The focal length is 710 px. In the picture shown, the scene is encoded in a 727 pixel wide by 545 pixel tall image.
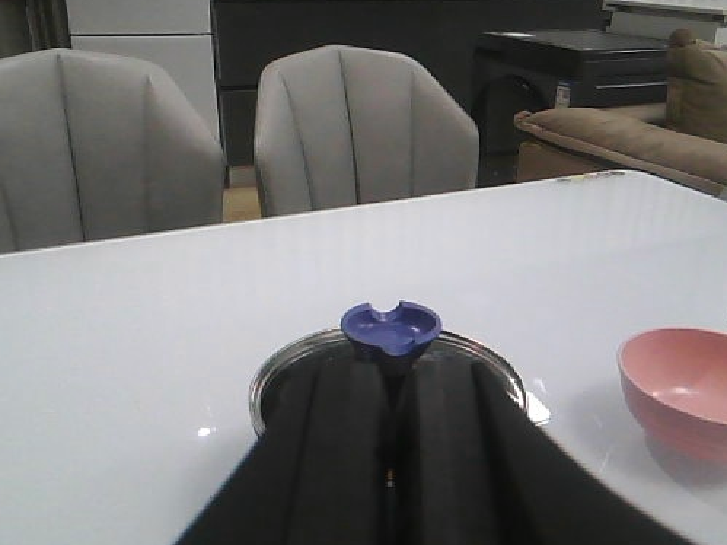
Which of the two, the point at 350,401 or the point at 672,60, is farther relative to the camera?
the point at 672,60

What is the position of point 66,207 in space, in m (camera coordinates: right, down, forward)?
(-0.540, -0.119, 1.333)

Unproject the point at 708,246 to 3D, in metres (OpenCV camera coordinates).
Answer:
(0.446, -0.033, 0.908)

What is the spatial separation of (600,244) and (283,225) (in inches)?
16.70

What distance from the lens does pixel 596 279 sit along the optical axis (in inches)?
32.24

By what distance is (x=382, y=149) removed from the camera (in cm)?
150.3

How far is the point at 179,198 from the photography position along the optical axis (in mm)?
1341

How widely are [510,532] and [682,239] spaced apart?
0.95 metres

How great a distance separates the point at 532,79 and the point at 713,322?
1.72 metres

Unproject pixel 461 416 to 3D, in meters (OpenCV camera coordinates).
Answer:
(0.013, 0.019, 0.097)

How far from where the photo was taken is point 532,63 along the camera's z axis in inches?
90.37

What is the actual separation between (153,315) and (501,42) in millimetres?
2047

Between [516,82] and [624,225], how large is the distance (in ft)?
4.94

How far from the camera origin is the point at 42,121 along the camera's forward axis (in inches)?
50.92

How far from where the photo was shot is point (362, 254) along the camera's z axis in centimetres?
88.5

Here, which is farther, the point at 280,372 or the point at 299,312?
the point at 299,312

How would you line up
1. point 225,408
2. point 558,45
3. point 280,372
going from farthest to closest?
point 558,45 → point 225,408 → point 280,372

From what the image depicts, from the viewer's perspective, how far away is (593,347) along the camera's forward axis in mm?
674

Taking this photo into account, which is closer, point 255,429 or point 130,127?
point 255,429

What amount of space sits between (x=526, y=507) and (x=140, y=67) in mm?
1411

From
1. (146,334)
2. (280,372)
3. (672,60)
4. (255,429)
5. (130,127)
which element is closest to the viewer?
(255,429)

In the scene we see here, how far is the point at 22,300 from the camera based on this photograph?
76.9 cm

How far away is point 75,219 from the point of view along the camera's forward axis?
135.0 cm
